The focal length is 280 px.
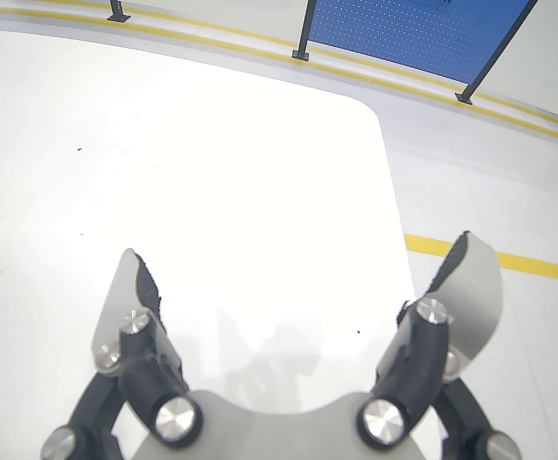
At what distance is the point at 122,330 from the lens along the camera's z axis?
8.0 cm

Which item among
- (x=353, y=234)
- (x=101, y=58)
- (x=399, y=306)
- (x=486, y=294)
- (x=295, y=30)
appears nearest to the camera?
(x=486, y=294)

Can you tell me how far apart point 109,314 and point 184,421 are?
0.049 metres

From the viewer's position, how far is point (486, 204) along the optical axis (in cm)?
158.1

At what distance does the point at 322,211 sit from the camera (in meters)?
0.289

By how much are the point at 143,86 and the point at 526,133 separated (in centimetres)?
303.9

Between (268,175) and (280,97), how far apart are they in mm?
162

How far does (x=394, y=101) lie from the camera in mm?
2141

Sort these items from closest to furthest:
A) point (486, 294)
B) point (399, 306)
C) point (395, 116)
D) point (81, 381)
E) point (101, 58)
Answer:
point (486, 294)
point (81, 381)
point (399, 306)
point (101, 58)
point (395, 116)

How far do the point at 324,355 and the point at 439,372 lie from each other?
0.501 feet

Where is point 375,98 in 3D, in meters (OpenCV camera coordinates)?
(0.754, -1.017, 2.116)

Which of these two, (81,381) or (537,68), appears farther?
(537,68)

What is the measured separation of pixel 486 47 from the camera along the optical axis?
6.774 ft

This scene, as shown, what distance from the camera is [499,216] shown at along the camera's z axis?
153.8 centimetres

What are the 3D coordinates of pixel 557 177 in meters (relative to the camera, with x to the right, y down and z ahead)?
(2.053, -0.388, 1.878)

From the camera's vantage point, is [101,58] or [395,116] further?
[395,116]

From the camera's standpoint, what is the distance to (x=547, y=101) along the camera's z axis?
224.3 centimetres

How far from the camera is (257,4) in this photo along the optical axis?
2.100m

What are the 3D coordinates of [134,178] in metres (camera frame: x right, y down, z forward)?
(-0.143, -0.051, 0.273)

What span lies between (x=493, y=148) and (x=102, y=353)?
2.602 meters

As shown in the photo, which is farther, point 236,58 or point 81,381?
point 236,58

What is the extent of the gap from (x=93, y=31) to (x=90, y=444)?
2.938 metres

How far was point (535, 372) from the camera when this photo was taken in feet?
3.360
